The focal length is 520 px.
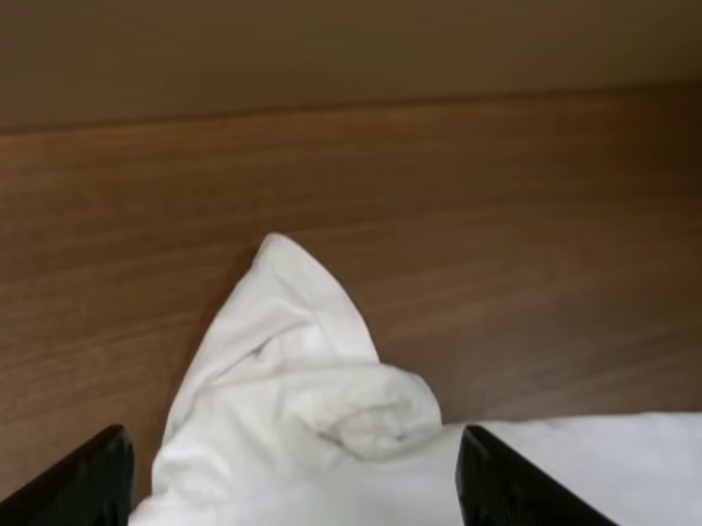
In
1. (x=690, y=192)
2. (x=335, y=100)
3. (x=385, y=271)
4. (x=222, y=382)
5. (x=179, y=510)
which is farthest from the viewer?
(x=690, y=192)

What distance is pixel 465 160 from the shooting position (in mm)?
399

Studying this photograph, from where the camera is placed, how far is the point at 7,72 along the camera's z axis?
0.248 metres

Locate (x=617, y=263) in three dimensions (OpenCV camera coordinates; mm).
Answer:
(197, 1, 402)

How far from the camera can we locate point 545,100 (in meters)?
0.471

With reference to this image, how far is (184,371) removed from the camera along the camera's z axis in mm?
256

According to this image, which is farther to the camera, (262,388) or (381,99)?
(381,99)

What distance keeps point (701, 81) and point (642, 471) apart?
45.1 centimetres

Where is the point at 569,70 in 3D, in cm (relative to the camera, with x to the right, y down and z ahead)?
(18.6, -16.5, 46.0)

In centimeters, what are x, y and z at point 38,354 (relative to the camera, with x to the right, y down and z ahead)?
(-15.2, 4.4, 23.5)

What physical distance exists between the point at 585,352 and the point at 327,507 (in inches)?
7.98

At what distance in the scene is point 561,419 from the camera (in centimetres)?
32.1

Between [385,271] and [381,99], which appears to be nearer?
[385,271]

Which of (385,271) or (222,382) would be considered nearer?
(222,382)

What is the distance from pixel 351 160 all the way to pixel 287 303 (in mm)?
122

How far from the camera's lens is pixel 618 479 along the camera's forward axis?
1.030 feet

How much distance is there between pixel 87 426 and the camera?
0.228 metres

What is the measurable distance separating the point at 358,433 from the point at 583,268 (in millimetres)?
217

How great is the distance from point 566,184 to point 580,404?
18.0cm

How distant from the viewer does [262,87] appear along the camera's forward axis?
33.4 centimetres

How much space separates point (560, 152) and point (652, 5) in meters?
0.125

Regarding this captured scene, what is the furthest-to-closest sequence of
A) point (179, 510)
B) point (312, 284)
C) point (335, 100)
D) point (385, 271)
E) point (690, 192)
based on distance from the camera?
point (690, 192)
point (335, 100)
point (385, 271)
point (312, 284)
point (179, 510)

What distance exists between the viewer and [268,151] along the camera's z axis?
1.115 feet
